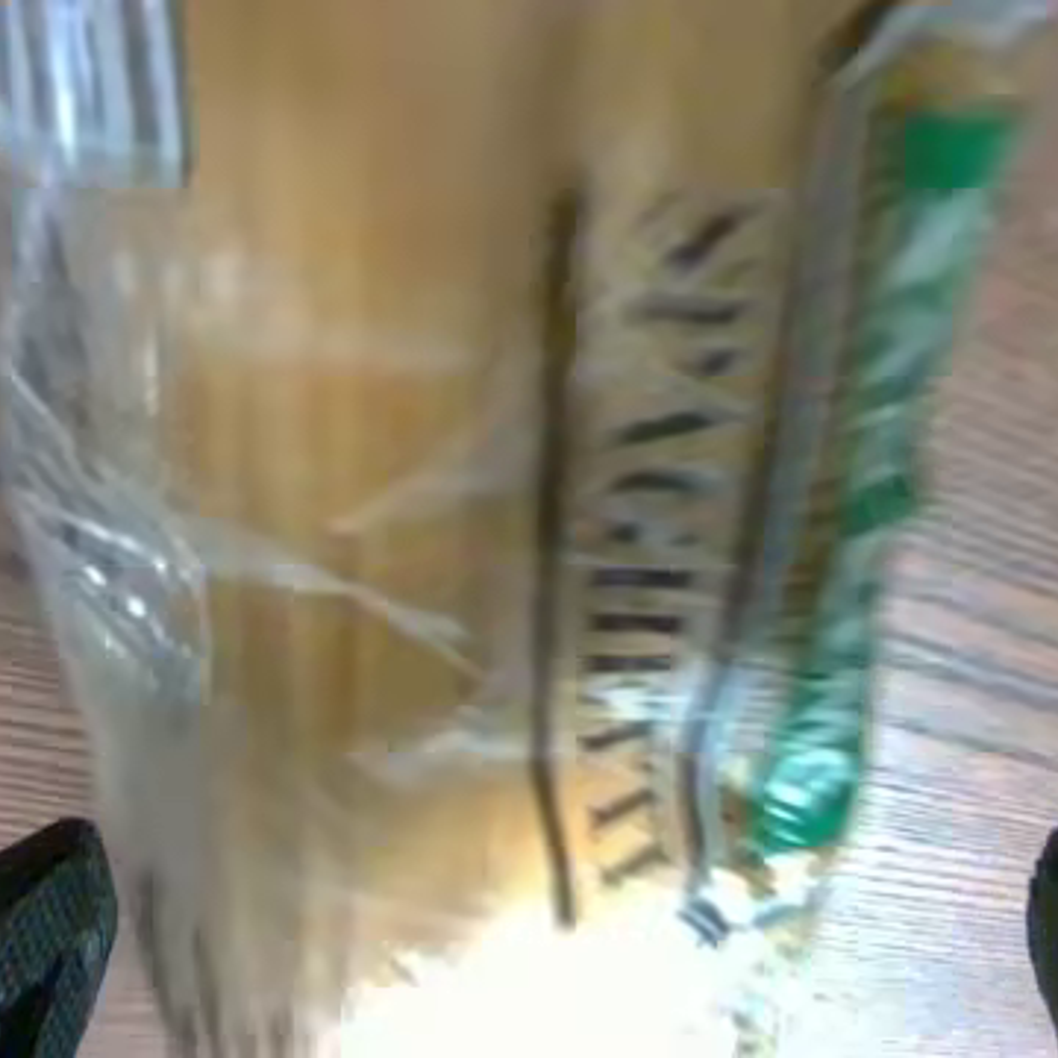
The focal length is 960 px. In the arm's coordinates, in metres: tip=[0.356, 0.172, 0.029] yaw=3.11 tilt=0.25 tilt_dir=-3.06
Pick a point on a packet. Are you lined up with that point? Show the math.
Packet: pixel (515, 504)
Spot straight below the gripper: (503, 686)
Offset right in the image ≈ 0.000 m
Offset up in the image ≈ 0.029 m
Image right, in the arm's axes = (cos(yaw), sin(yaw)) = (cos(3.11), sin(3.11)) = (-1.000, 0.032)
Image up, in the arm's axes = (-sin(yaw), cos(yaw)) = (-0.032, -1.000)
Move = offset right × image right + offset up × image up = 0.000 × (-1.000, 0.032) + 0.029 × (-0.032, -1.000) = (-0.001, -0.029) m
Goal = tip + move = (0.356, 0.172) + (-0.001, -0.029) = (0.355, 0.143) m
Distance to move = √((-0.001)² + (-0.029)²) = 0.029 m
Lined up (within 0.02 m)? 0.029 ≥ 0.02, so no
